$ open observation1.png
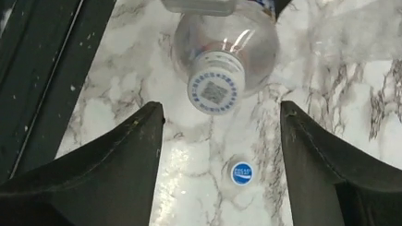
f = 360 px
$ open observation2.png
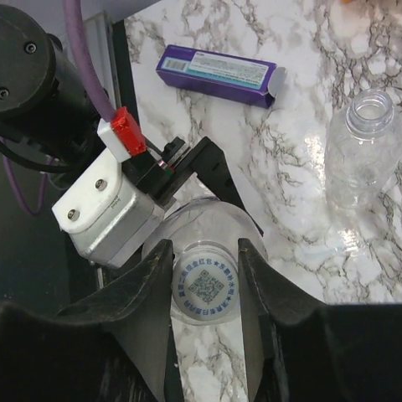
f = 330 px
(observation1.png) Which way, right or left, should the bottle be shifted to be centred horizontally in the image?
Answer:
Left.
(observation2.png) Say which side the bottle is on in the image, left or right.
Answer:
Right.
